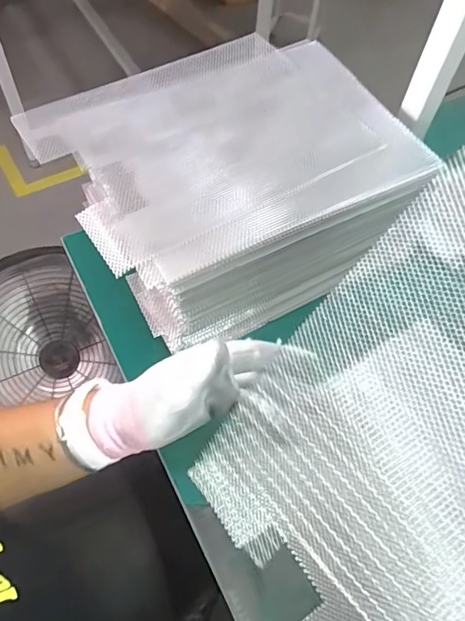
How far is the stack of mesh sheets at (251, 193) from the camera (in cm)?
56.7
